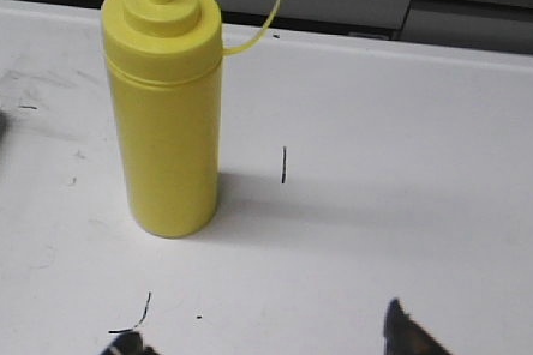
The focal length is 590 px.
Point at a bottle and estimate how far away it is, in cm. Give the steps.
Pixel: (162, 38)
Edge pixels: (112, 92), (220, 83)
Size in pixels = √((220 - 112)² + (92 - 83)²) = 108 px
Real size ≈ 5.7 cm
Distance = focal length · real size / size in pixels = 590 · 5.7 / 108 = 31.1 cm
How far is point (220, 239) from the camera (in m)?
0.419
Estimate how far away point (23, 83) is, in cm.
49.1
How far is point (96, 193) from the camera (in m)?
0.432
